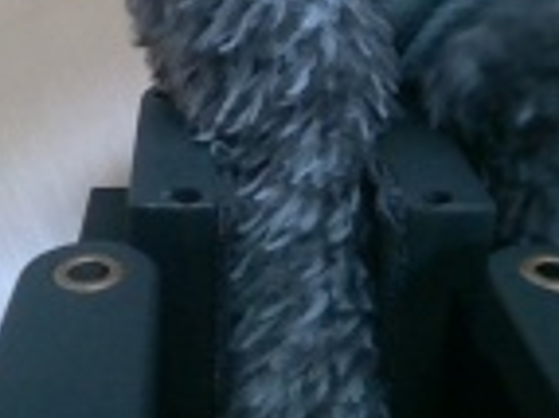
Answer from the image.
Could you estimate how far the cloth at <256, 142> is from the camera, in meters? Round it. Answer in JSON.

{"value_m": 0.09}

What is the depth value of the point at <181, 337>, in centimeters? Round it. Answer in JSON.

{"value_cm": 9}

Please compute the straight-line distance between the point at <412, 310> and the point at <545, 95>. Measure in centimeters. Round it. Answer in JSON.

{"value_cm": 3}

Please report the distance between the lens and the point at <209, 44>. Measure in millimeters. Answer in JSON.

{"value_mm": 95}

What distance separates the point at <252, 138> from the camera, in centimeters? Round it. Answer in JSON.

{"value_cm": 9}

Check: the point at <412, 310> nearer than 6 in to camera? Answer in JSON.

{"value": true}

